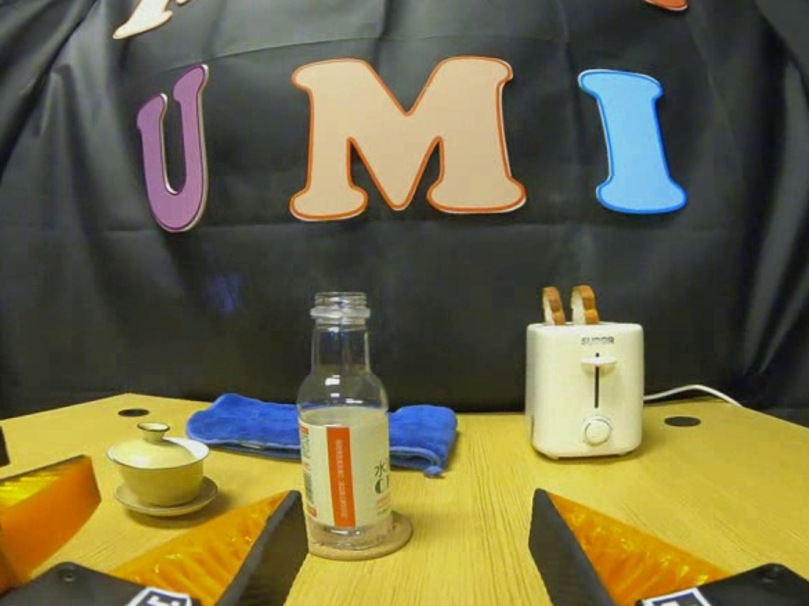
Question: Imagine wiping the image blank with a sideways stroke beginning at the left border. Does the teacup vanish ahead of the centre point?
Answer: yes

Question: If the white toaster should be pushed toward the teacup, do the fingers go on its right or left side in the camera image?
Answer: right

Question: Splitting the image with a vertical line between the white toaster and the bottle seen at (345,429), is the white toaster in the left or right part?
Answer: right

